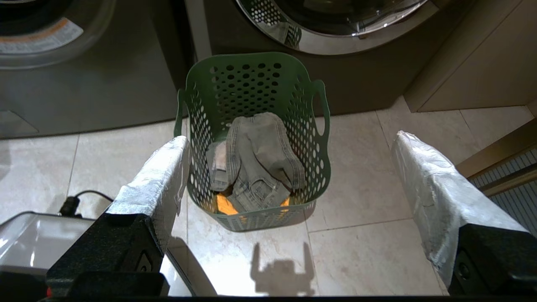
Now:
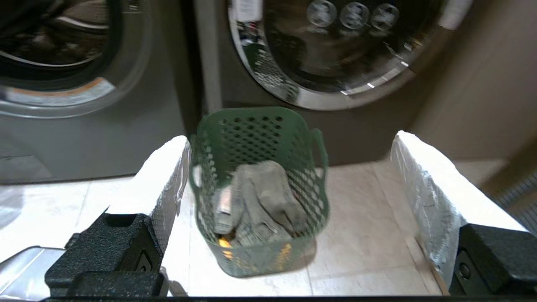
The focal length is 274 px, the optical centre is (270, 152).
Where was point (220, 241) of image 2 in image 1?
[218, 197]
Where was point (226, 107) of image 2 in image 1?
[217, 53]
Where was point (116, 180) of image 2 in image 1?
[106, 133]
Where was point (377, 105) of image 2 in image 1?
[390, 47]
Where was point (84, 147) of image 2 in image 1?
[63, 100]
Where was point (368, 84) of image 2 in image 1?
[381, 22]
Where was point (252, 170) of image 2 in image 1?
[248, 124]
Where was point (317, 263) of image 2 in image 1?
[316, 216]
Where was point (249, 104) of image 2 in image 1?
[243, 48]
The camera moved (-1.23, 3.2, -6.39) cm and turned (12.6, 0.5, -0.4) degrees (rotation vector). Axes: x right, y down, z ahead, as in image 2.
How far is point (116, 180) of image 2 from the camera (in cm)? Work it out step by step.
Same point in image 1: (106, 133)
Lens distortion: small
Corrected for the turn = (106, 133) rotated by (-12.6, -0.5, 0.4) degrees = (101, 192)
Disparity in x = 101 − 116 = -15 px
Pixels from centre = 101 − 270 = -169 px
Depth = (focal length × move right − pixels from centre × move ahead) / disparity = (274 × (-1.23) − (-169) × (-6.39)) / (-15) = (-337.02 − 1079.91) / (-15) = -1416.93 / (-15) = 94.5 cm
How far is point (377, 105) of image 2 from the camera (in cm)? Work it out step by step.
Same point in image 1: (390, 47)
Lens distortion: small
Corrected for the turn = (390, 47) rotated by (-12.6, -0.5, 0.4) degrees = (381, 113)
Disparity in y = 113 − 105 = 8 px, too small to triangulate
Depth by eye ≈ 82.8 cm
